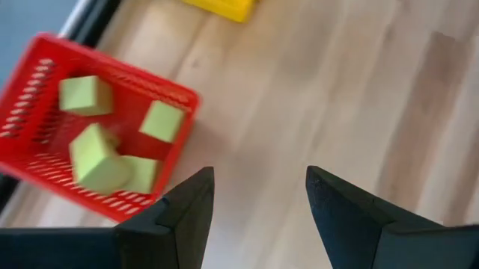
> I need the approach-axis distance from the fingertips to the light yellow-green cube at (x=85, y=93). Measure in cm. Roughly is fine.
12
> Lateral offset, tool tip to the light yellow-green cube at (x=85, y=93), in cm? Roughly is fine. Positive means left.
+15
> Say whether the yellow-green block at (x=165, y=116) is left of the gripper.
yes
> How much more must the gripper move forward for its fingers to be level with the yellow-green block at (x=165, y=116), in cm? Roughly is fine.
11
